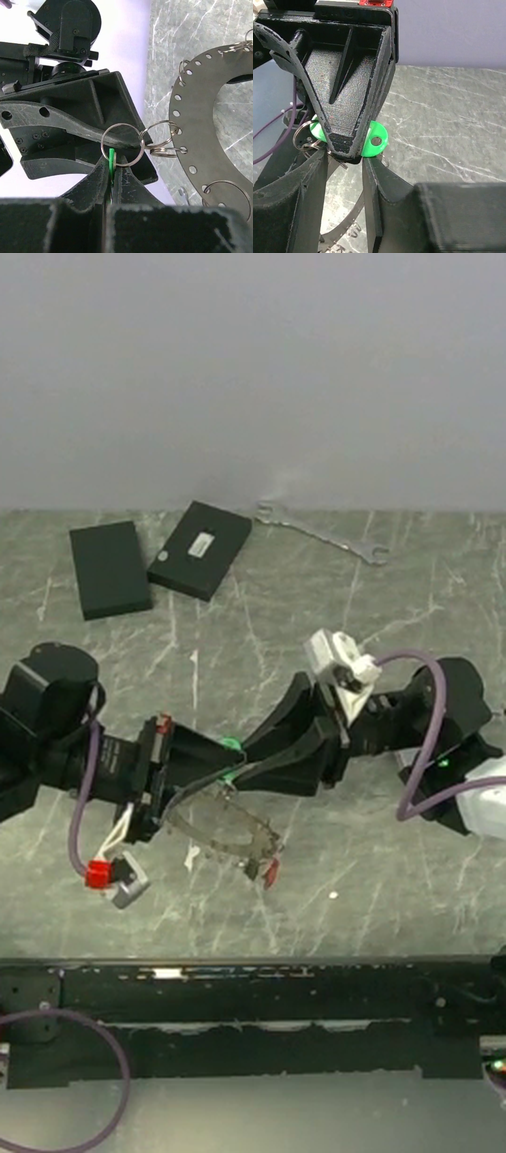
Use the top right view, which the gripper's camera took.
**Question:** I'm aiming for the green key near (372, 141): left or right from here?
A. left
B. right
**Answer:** B.

